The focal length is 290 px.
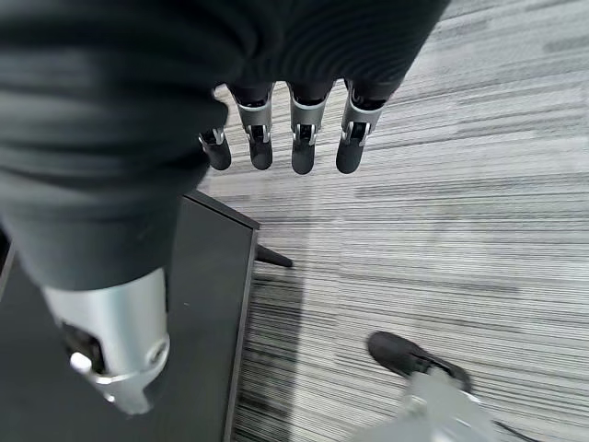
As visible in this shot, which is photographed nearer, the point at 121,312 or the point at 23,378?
the point at 121,312

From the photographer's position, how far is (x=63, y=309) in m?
0.064

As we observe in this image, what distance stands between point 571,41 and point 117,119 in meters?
0.885

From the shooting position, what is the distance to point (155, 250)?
67 mm

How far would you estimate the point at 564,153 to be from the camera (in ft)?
1.756

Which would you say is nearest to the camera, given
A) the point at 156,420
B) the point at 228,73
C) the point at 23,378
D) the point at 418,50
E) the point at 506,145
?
the point at 228,73

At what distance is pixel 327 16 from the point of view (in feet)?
0.224

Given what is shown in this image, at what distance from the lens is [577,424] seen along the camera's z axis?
1.458 feet

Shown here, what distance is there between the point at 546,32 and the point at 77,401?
0.990 meters

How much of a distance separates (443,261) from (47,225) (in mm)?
646

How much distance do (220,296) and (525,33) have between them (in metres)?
0.822

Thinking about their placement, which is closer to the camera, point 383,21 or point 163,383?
point 383,21

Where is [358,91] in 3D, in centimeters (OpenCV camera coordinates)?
(3.0, -5.4, 11.0)

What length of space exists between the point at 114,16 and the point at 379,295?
644 mm

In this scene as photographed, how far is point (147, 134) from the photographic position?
0.053 meters

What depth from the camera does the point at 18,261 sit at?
22.6 centimetres

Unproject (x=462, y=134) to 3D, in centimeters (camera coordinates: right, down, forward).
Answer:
(38.7, -21.2, 61.9)

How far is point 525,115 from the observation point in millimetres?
577

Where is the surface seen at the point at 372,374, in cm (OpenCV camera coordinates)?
(18.7, 28.4, 59.2)

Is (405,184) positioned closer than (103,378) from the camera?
No

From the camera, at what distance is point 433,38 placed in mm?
693

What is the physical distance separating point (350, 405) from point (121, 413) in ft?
1.496

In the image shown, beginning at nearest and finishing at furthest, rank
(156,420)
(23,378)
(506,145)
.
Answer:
(23,378) → (156,420) → (506,145)
